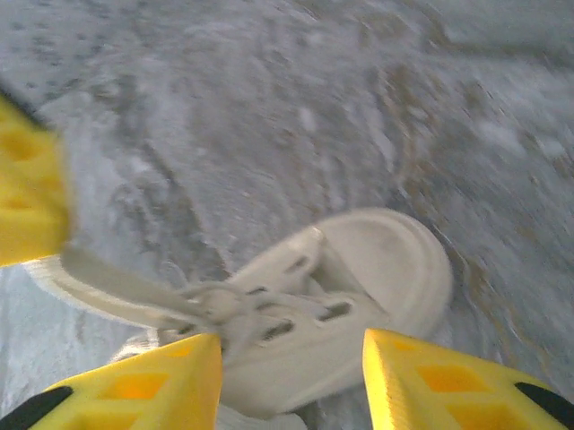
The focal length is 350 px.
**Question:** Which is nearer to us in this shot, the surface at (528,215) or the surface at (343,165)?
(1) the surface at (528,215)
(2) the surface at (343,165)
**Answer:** (1)

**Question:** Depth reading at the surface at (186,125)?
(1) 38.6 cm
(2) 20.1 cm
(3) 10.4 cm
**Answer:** (1)

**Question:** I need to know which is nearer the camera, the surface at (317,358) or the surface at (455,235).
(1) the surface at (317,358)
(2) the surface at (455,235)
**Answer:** (1)

